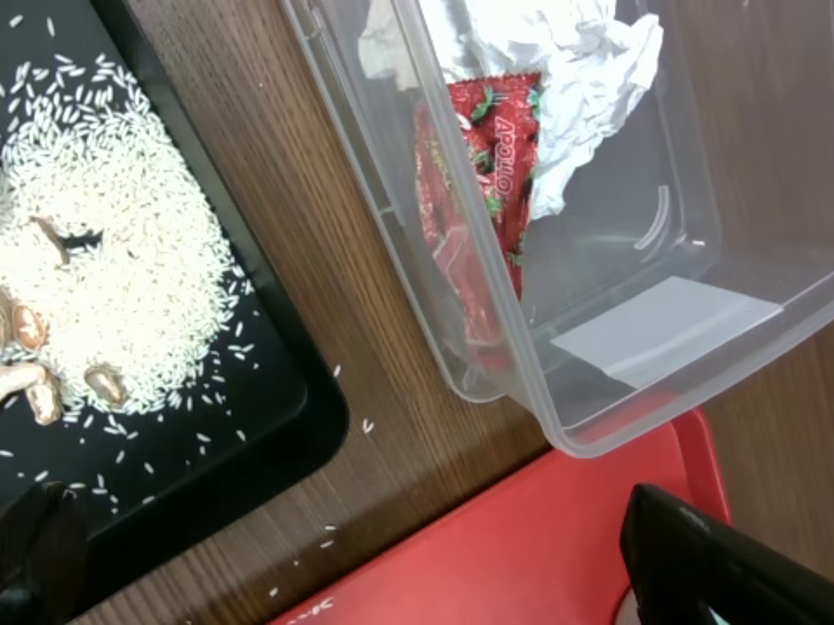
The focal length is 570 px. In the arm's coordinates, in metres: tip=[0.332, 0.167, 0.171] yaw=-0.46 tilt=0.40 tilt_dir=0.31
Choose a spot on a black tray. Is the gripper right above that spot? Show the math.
Black tray: pixel (285, 401)
Where the gripper would land: (242, 319)
Error right in the picture ≈ 0.020 m
Error up in the picture ≈ -0.043 m
Picture right, in the arm's axes = (cos(yaw), sin(yaw)) = (cos(-0.46), sin(-0.46)) = (0.896, -0.444)
Picture up, in the arm's axes = (-sin(yaw), cos(yaw)) = (0.444, 0.896)
Move = error right × picture right + error up × picture up = 0.020 × (0.896, -0.444) + (-0.043) × (0.444, 0.896) = (-0.001, -0.047) m
New position = tip + move = (0.332, 0.167) + (-0.001, -0.047) = (0.331, 0.120) m
Distance to move = √((-0.001)² + (-0.047)²) = 0.047 m
Lined up (within 0.02 m)? 0.047 ≥ 0.02, so no
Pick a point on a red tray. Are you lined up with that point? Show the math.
Red tray: pixel (516, 561)
Where the gripper would land: (242, 319)
Error right in the picture ≈ 0.162 m
Error up in the picture ≈ -0.161 m
Picture right, in the arm's axes = (cos(yaw), sin(yaw)) = (cos(-0.46), sin(-0.46)) = (0.896, -0.444)
Picture up, in the arm's axes = (-sin(yaw), cos(yaw)) = (0.444, 0.896)
Move = error right × picture right + error up × picture up = 0.162 × (0.896, -0.444) + (-0.161) × (0.444, 0.896) = (0.074, -0.216) m
New position = tip + move = (0.332, 0.167) + (0.074, -0.216) = (0.406, -0.049) m
Distance to move = √(0.074² + (-0.216)²) = 0.228 m
Lined up (within 0.02 m)? 0.228 ≥ 0.02, so no
